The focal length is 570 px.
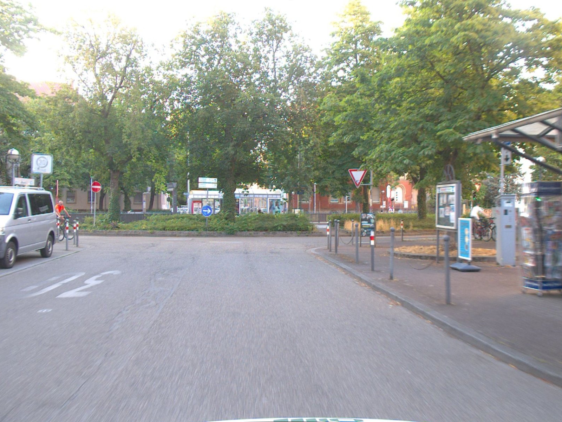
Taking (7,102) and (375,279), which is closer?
(375,279)

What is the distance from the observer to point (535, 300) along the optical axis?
8512 mm

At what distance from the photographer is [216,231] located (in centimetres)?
3093

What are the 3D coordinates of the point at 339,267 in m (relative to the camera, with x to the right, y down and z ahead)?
(1.50, 1.39, 14.60)

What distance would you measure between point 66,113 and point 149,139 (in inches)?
186

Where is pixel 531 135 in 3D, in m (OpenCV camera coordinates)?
(3.95, -1.13, 8.87)

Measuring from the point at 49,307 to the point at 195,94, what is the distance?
25549 millimetres

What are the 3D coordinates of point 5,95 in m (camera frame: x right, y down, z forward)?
(-10.90, -4.35, 22.60)

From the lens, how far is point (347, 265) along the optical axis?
46.5ft

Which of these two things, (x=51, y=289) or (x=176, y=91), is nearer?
(x=51, y=289)

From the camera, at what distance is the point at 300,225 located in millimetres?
31692

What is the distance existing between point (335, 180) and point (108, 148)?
13.3m

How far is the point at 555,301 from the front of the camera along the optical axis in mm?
8615

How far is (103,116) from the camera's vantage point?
106 ft

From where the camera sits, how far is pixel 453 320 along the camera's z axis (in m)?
7.50

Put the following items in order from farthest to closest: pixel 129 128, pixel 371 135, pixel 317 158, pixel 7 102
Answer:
1. pixel 317 158
2. pixel 129 128
3. pixel 7 102
4. pixel 371 135

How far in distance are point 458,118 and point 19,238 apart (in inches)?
468

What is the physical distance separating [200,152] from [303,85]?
682 cm

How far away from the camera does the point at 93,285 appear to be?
11.1 metres

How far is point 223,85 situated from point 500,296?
22759 millimetres

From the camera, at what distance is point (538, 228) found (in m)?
9.23

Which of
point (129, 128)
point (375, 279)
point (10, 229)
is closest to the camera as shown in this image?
point (375, 279)

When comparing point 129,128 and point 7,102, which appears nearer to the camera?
point 7,102
